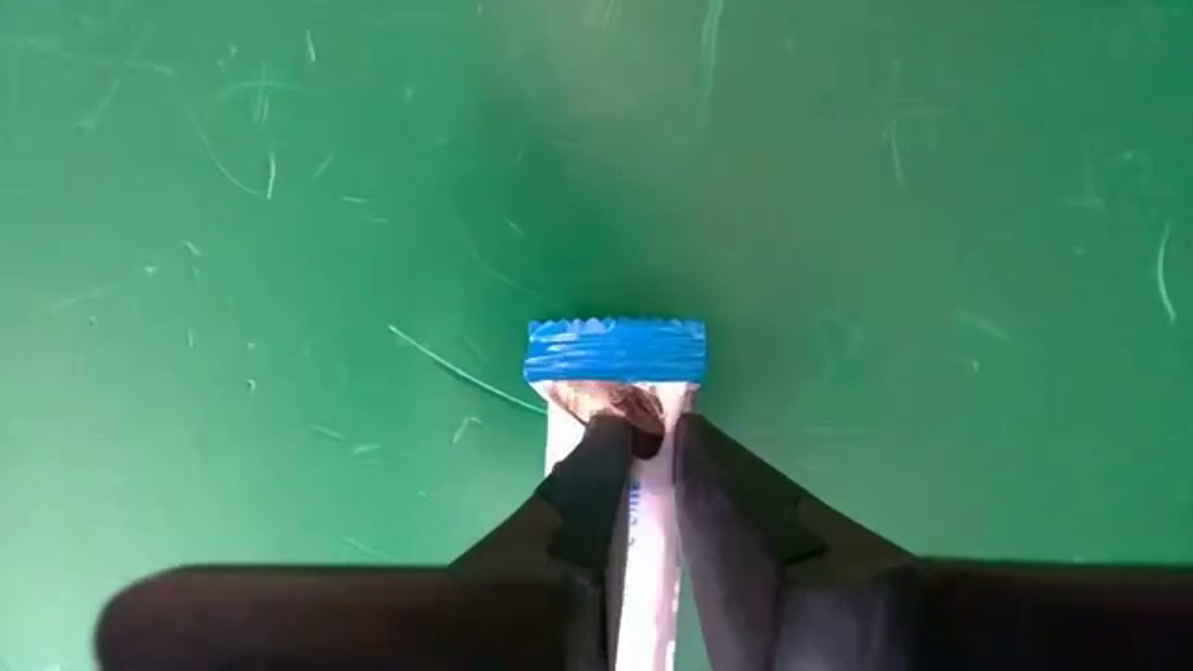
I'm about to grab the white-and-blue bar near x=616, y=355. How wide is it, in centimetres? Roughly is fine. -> ~1 cm
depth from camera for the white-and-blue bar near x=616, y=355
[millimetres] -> ~107 mm
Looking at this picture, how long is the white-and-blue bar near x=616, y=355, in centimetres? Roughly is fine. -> ~3 cm
